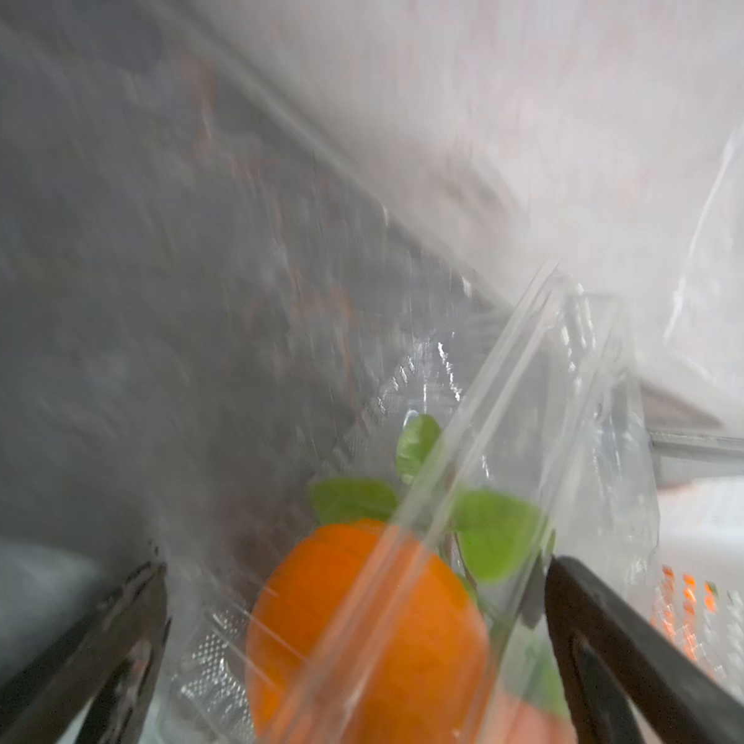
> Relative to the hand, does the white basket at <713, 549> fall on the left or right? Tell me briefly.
The white basket at <713, 549>? right.
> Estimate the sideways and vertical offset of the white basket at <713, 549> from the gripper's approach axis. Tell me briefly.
It's 27.0 cm to the right and 17.7 cm down.
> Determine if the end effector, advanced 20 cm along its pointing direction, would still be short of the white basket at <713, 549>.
No.
